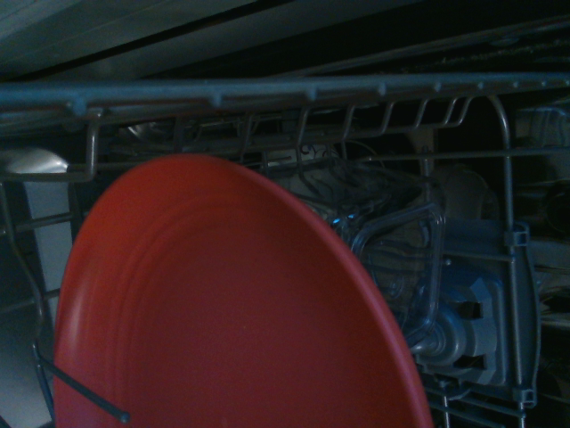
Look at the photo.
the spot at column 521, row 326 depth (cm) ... 40.8
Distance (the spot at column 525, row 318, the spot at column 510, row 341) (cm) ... 2.0
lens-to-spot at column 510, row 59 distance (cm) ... 38.2
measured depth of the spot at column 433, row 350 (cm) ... 42.3
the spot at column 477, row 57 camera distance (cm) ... 39.1
